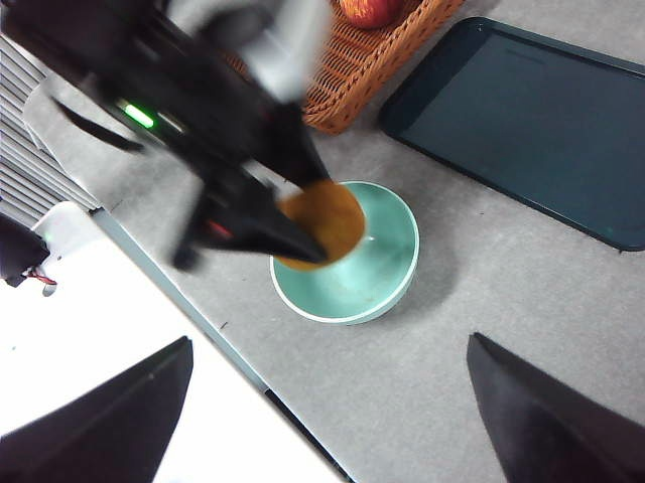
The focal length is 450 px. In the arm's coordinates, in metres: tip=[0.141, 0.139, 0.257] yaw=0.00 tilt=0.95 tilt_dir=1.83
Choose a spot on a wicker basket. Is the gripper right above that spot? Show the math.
Wicker basket: at (350, 90)
Spot straight below the gripper: (445, 447)
Offset right in the picture ≈ -0.040 m
Offset up in the picture ≈ 0.288 m
Picture right, in the arm's axes = (cos(yaw), sin(yaw)) = (cos(0.00), sin(0.00)) = (1.000, 0.000)
Picture up, in the arm's axes = (-sin(yaw), cos(yaw)) = (0.000, 1.000)
Move = offset right · picture right + offset up · picture up = -0.040 · (1.000, 0.000) + 0.288 · (0.000, 1.000) = (-0.040, 0.288) m
Goal = tip + move = (0.141, 0.139) + (-0.040, 0.288) = (0.101, 0.427) m
Distance to move = √((-0.040)² + 0.288²) = 0.291 m
Lined up (within 0.02 m)? 0.291 ≥ 0.02, so no
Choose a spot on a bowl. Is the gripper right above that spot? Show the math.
Bowl: at (353, 291)
Spot straight below the gripper: (445, 447)
Offset right in the picture ≈ -0.061 m
Offset up in the picture ≈ 0.122 m
Picture right, in the arm's axes = (cos(yaw), sin(yaw)) = (cos(0.00), sin(0.00)) = (1.000, 0.000)
Picture up, in the arm's axes = (-sin(yaw), cos(yaw)) = (0.000, 1.000)
Move = offset right · picture right + offset up · picture up = -0.061 · (1.000, 0.000) + 0.122 · (0.000, 1.000) = (-0.061, 0.122) m
Goal = tip + move = (0.141, 0.139) + (-0.061, 0.122) = (0.080, 0.261) m
Distance to move = √((-0.061)² + 0.122²) = 0.136 m
Lined up (within 0.02 m)? 0.136 ≥ 0.02, so no
